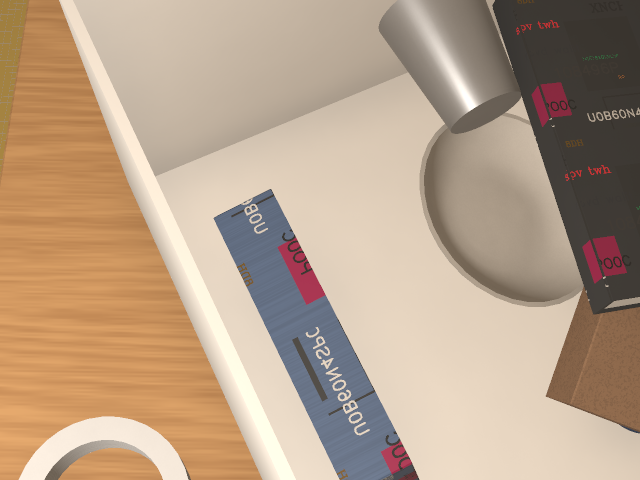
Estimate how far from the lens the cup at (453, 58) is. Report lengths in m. The cup at (453, 58) sits about 0.549 m away.
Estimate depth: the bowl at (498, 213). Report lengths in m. Looks like 0.603 m.
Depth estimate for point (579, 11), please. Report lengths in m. 0.564 m or so.
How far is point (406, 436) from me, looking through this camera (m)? 0.610 m or so.
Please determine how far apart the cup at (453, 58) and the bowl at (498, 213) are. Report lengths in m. Best guess: 0.107 m.
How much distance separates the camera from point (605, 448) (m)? I'd estimate 0.608 m.
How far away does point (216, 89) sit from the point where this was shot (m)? Somewhere near 0.620 m.
